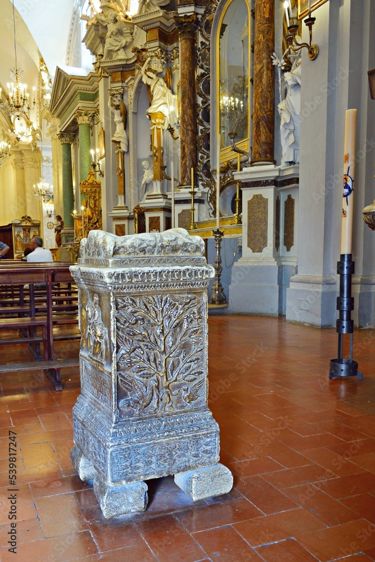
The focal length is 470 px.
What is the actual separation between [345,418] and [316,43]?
5.16 meters

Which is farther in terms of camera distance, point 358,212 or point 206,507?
point 358,212

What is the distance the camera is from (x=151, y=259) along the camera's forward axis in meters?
1.85

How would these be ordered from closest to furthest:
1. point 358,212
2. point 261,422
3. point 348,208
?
point 261,422 → point 348,208 → point 358,212

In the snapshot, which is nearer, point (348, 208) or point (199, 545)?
point (199, 545)

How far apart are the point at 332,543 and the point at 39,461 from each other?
1.41m

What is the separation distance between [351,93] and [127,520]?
5580mm

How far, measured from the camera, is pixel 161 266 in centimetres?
186

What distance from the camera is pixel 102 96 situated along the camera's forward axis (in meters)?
13.8

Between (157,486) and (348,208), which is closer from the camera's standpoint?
(157,486)

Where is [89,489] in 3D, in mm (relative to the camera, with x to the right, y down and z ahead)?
(-423, 903, 2023)

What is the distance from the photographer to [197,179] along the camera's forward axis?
10.1 m

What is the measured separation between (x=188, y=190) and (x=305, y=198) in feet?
13.3

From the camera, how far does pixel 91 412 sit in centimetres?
203

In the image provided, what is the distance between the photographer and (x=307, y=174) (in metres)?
6.23

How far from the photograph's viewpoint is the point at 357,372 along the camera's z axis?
360cm

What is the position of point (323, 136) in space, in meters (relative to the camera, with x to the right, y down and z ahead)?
(1.73, -1.84, 5.95)

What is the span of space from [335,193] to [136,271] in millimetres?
4850

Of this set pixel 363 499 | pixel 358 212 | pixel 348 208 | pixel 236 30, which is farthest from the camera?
pixel 236 30

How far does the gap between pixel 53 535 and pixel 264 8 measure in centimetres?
776

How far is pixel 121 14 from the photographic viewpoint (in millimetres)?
12766

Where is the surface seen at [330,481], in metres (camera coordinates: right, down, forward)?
(0.62, 0.87, 2.03)

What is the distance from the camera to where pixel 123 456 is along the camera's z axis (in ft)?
5.97
